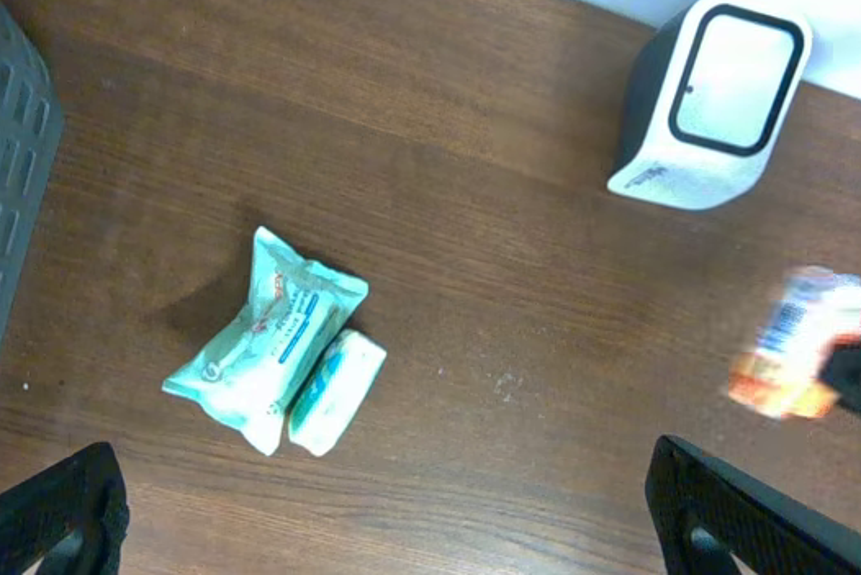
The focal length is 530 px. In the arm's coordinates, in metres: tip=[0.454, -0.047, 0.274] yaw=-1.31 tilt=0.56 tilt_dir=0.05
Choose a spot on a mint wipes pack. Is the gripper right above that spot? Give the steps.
Mint wipes pack: at (244, 377)
Spot straight below the gripper: (338, 371)
Offset right in the image ~ -0.056 m
Offset up in the image ~ -0.004 m
Image right, in the arm's axes = (cos(yaw), sin(yaw)) = (cos(-1.31), sin(-1.31)) = (0.258, -0.966)
Image up, in the arm's axes = (-sin(yaw), cos(yaw)) = (0.966, 0.258)
Move = offset right * image right + offset up * image up = -0.056 * (0.258, -0.966) + (-0.004) * (0.966, 0.258) = (-0.018, 0.053) m
Goal = tip + move = (0.454, -0.047) + (-0.018, 0.053) = (0.436, 0.006) m
Distance to move = sqrt((-0.018)**2 + 0.053**2) = 0.056 m
Lined up (within 0.02 m)? 0.056 >= 0.02, so no
